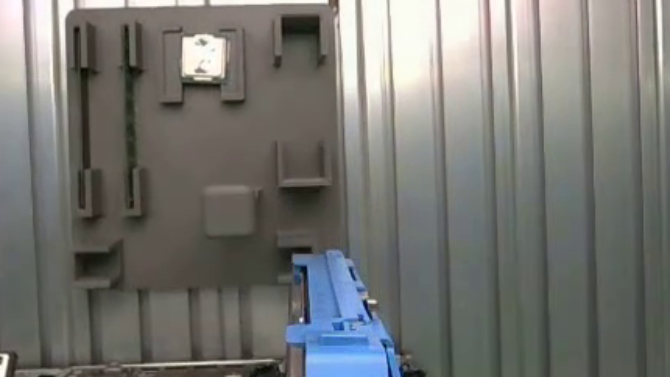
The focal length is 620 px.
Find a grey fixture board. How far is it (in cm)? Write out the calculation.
Pixel: (206, 169)
Opposite edges: (201, 8), (210, 284)
Size in the image = sqrt((210 - 201)^2 + (284 - 8)^2) = 276 px
Actual size: about 21.2 cm
Depth = focal length * actual size / size in the image = 620 * 21.2 / 276 = 47.6 cm
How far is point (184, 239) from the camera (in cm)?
47.6
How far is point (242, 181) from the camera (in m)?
0.476
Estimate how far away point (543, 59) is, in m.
0.487
